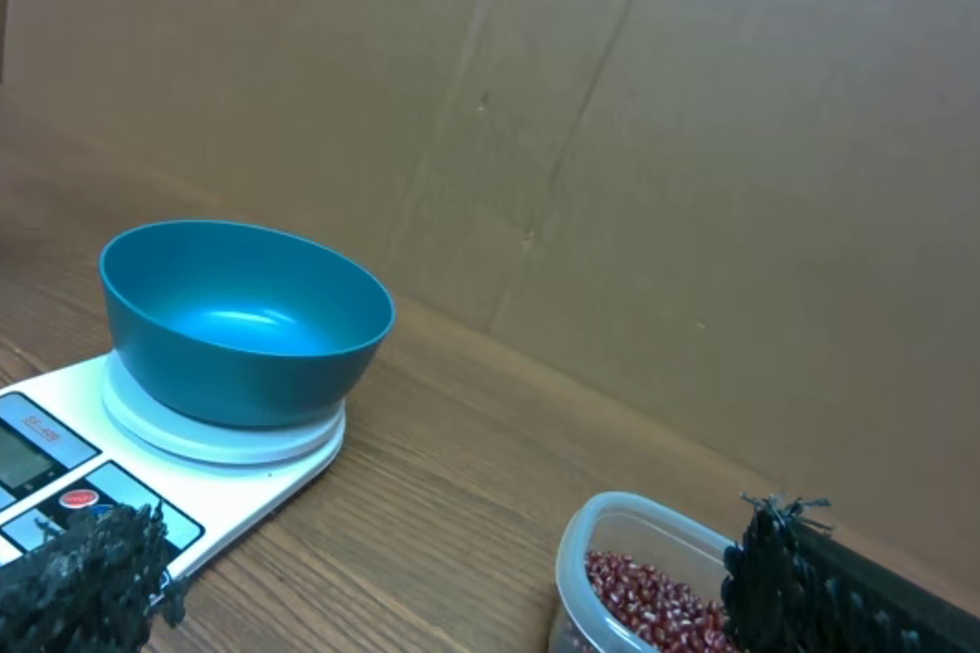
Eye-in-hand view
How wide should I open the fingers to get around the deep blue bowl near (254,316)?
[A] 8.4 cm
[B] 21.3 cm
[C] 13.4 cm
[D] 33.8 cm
C
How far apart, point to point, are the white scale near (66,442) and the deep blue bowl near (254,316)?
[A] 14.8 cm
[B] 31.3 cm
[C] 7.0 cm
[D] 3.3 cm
A
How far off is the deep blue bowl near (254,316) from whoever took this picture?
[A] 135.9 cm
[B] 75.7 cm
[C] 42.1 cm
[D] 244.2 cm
C
